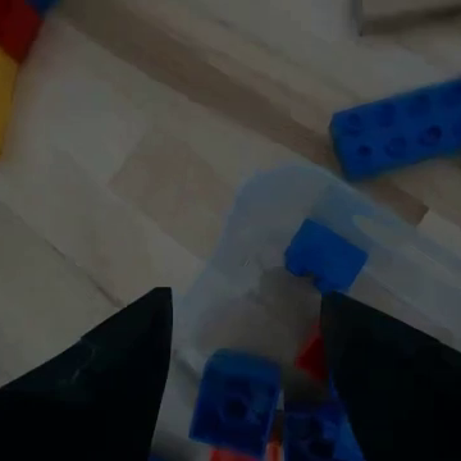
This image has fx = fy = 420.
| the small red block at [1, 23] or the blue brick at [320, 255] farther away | the small red block |
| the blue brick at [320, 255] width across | 2.1 cm |
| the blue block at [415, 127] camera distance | 19.6 cm |
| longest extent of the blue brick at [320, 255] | 3.1 cm |
